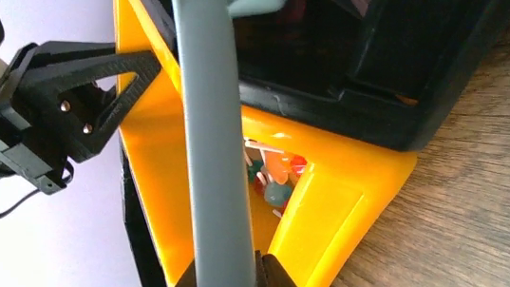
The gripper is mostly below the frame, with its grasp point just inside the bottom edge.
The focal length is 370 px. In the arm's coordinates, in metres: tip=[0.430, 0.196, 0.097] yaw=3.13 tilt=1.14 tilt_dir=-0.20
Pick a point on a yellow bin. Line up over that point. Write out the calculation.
Yellow bin: at (351, 178)
Going straight down, the gripper lands at: (449, 212)
Offset right in the picture ≈ -0.004 m
Offset up in the picture ≈ 0.018 m
Picture right, in the arm's axes = (cos(yaw), sin(yaw)) = (cos(3.13), sin(3.13)) = (-1.000, 0.012)
Picture up, in the arm's axes = (-sin(yaw), cos(yaw)) = (-0.012, -1.000)
Move = offset right · picture right + offset up · picture up = -0.004 · (-1.000, 0.012) + 0.018 · (-0.012, -1.000) = (0.004, -0.018) m
New position = tip + move = (0.430, 0.196) + (0.004, -0.018) = (0.434, 0.178) m
Length of the move = √(0.004² + (-0.018)²) = 0.018 m
Lined up to begin with (within 0.02 m)? 0.018 < 0.02, so yes
